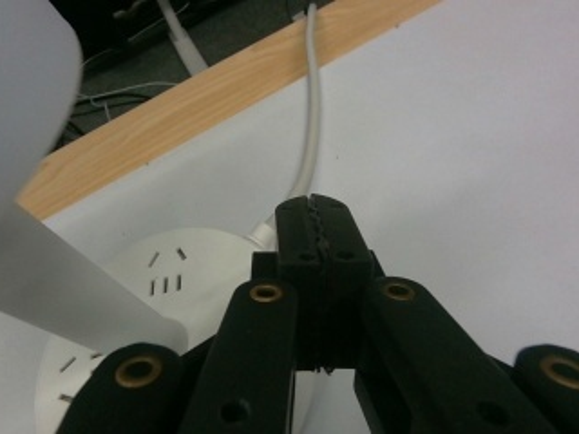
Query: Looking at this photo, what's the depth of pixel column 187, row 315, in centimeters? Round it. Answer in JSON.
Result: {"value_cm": 16}
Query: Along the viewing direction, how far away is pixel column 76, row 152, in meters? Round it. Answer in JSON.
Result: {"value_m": 0.32}
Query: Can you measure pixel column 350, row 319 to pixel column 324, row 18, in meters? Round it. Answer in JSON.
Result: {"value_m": 0.31}
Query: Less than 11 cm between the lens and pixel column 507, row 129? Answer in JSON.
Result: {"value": false}
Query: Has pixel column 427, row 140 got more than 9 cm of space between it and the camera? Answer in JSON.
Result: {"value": true}
